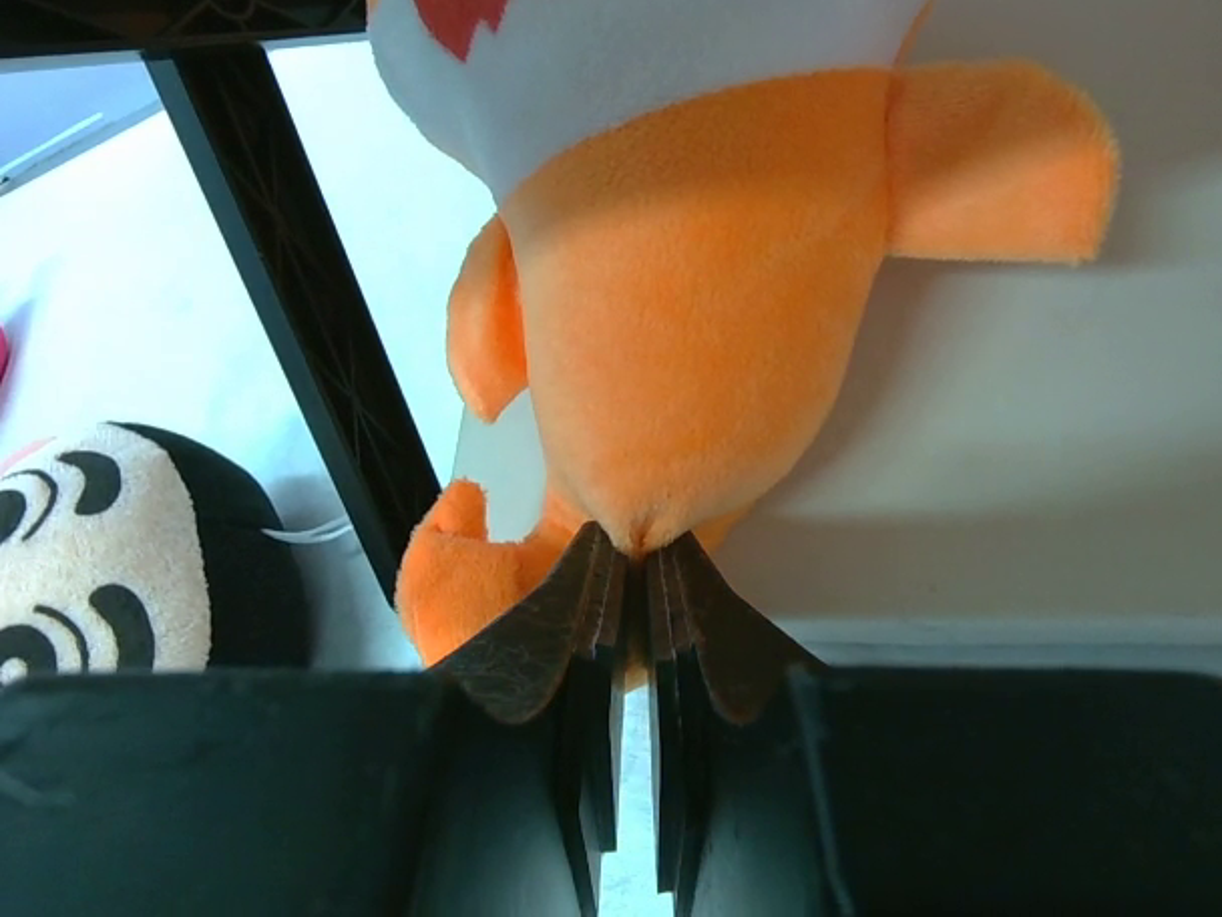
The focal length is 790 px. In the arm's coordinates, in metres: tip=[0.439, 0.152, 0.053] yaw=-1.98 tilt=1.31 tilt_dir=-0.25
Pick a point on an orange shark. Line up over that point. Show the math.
Orange shark: at (694, 234)
Where the gripper would land: (623, 531)
Offset right in the picture: about 0.033 m
Offset up in the picture: about 0.035 m
Picture right, in the arm's axes = (cos(yaw), sin(yaw)) = (cos(-1.98), sin(-1.98)) = (-0.398, -0.917)
Picture up, in the arm's axes = (-sin(yaw), cos(yaw)) = (0.917, -0.398)
Move = offset right * picture right + offset up * picture up = 0.033 * (-0.398, -0.917) + 0.035 * (0.917, -0.398) = (0.019, -0.044) m
New position = tip + move = (0.439, 0.152) + (0.019, -0.044) = (0.458, 0.108) m
Distance to move = sqrt(0.019^2 + (-0.044)^2) = 0.048 m
Lined up before moving (within 0.02 m)? 0.048 >= 0.02, so no
